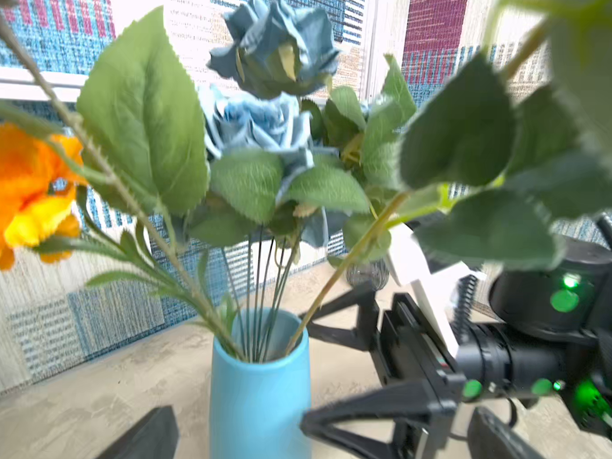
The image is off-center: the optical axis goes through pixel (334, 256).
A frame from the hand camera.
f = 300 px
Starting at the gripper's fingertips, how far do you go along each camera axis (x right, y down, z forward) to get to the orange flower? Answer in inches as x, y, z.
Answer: (-5.3, -2.6, 1.4)
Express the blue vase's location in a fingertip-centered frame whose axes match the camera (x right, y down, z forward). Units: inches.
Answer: (-1.5, 1.6, 4.3)
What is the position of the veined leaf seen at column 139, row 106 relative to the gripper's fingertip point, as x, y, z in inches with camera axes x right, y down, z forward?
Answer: (-3.2, -4.4, 1.8)
